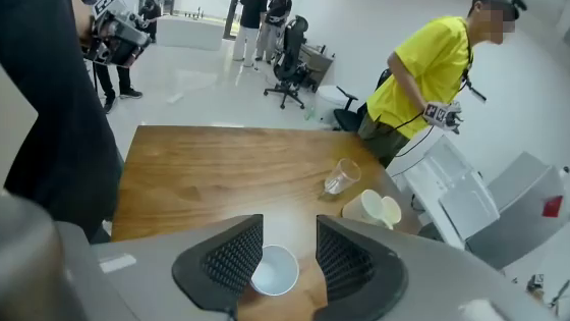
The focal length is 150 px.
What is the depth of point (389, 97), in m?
0.705
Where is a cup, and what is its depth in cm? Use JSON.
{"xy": [340, 179], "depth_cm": 40.9}
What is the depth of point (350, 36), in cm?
225.2
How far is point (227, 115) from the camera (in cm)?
167.8
